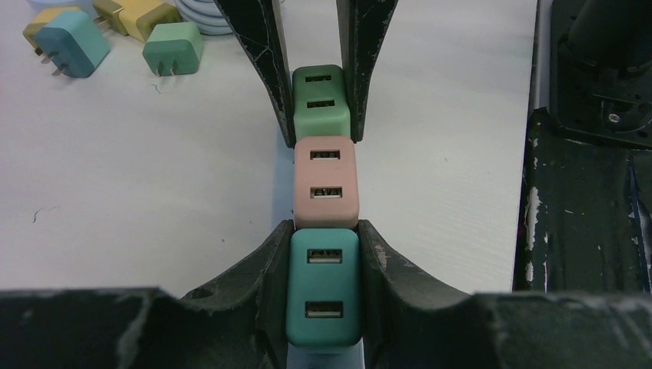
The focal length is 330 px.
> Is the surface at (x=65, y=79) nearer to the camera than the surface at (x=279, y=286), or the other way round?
The surface at (x=279, y=286).
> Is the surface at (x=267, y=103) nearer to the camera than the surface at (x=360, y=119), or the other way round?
The surface at (x=360, y=119).
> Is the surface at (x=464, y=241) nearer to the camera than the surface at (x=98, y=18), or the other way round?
The surface at (x=464, y=241).
